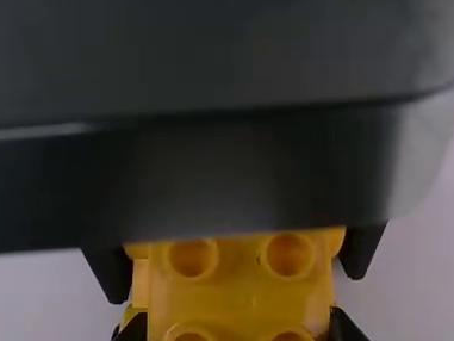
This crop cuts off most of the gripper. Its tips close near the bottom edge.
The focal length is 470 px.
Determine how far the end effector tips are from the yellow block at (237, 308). 1cm
